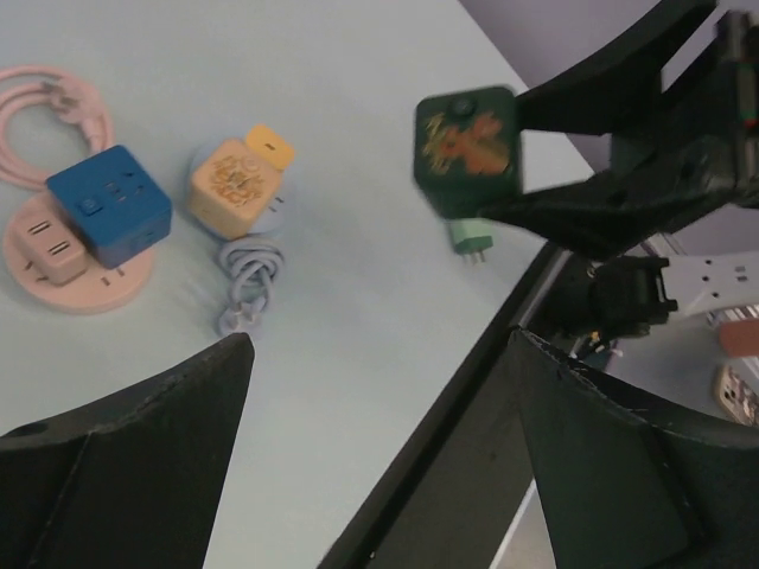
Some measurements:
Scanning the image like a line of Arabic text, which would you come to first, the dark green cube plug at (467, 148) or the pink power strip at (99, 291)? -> the dark green cube plug
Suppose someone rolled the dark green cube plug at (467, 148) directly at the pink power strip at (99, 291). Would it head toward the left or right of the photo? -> left
